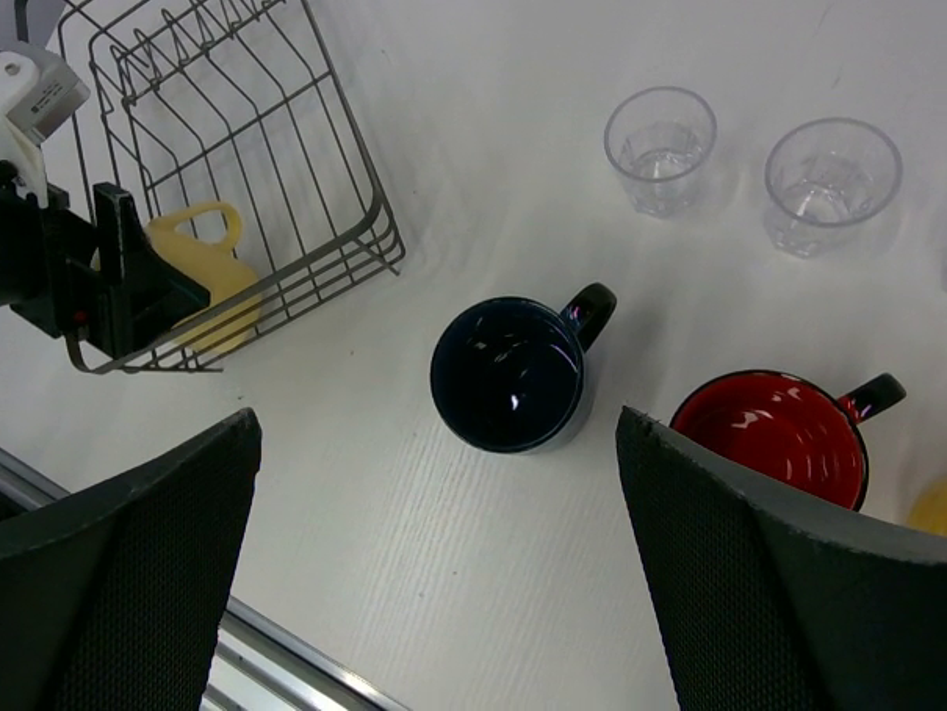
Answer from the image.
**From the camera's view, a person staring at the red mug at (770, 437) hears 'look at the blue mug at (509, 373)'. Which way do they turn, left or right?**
left

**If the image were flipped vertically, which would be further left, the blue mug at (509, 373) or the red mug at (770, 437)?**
the blue mug

